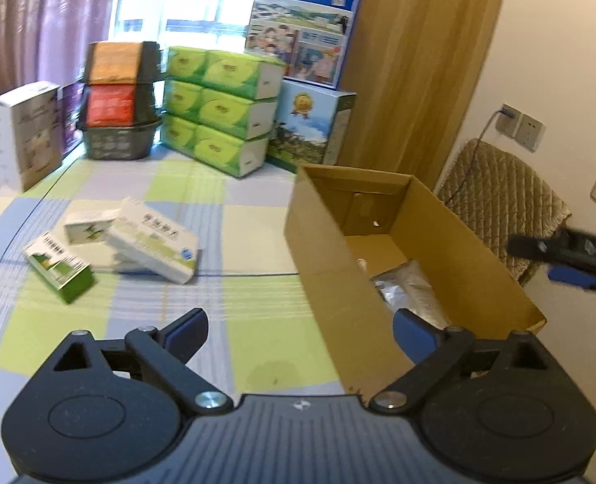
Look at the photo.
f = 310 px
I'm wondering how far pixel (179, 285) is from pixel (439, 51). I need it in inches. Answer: 35.4 inches
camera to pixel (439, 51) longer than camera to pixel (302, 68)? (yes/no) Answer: yes
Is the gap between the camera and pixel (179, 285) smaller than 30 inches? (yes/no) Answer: yes
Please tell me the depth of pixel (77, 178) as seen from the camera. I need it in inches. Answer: 19.7 inches
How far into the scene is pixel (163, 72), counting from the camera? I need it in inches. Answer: 21.5 inches
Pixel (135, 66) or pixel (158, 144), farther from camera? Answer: pixel (158, 144)
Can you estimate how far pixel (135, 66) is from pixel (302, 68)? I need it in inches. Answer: 13.8 inches
